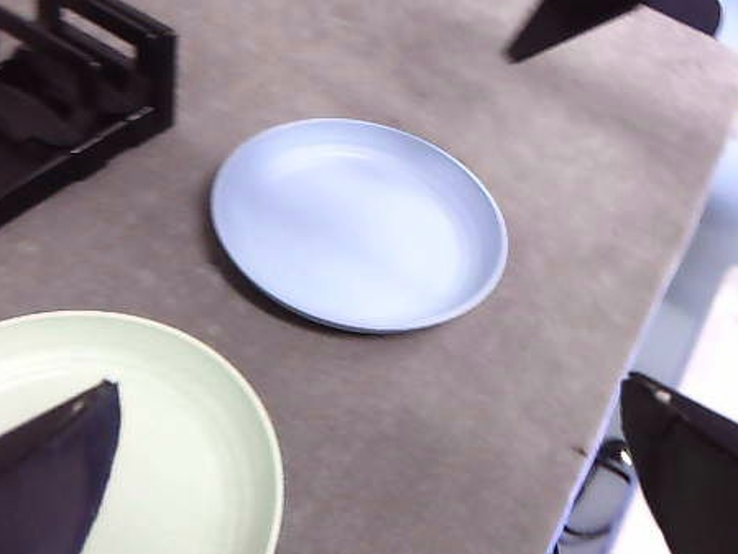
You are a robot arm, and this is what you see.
Q: distance from camera to the surface at (607,354)? Use a full sentence.
A: Along the camera's viewing axis, the surface at (607,354) is 48.8 centimetres out.
Q: At which pixel can you see a green plate, and how far away, in cm?
A: (179,472), 37.4 centimetres
Q: Do you have the blue plate in sight?
A: yes
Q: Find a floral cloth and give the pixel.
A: I'd need a view that shows the floral cloth, and this one doesn't.
